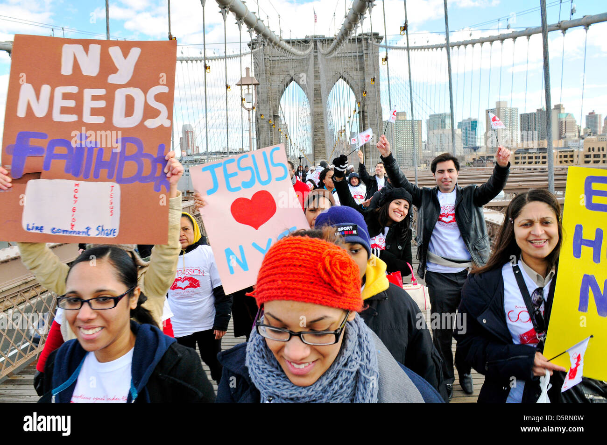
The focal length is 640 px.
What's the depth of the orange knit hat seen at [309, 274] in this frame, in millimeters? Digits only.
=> 1067
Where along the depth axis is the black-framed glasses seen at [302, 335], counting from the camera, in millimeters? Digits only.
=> 1061
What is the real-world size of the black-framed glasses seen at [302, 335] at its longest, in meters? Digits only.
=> 0.137
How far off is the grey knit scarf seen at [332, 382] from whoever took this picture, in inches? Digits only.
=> 42.8
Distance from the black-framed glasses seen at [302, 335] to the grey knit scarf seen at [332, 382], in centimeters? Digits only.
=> 10.1
